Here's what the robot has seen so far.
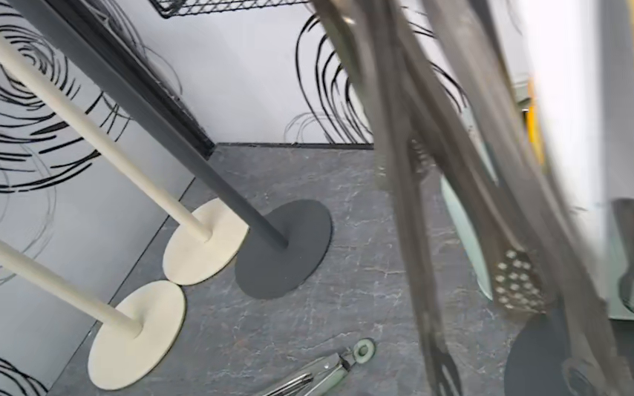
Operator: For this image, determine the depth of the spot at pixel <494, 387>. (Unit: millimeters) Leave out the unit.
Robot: 427
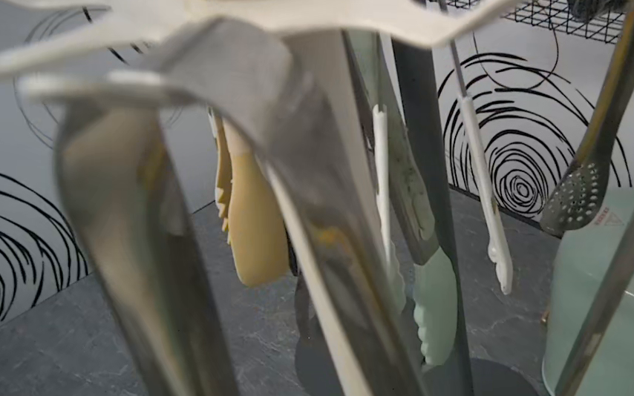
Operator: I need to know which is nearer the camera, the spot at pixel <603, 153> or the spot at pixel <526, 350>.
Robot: spot at pixel <603, 153>
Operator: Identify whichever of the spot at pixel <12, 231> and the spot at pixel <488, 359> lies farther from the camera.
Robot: spot at pixel <12, 231>
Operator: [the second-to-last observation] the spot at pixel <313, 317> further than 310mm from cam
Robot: Yes.
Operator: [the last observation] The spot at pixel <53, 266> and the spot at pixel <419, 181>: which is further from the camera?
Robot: spot at pixel <53, 266>
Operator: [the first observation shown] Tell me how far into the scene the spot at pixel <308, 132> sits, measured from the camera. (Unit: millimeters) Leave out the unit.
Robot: 816
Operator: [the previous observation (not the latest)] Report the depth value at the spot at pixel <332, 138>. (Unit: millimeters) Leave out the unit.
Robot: 799
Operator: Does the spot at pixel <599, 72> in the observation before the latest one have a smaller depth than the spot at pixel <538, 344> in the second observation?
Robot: Yes.
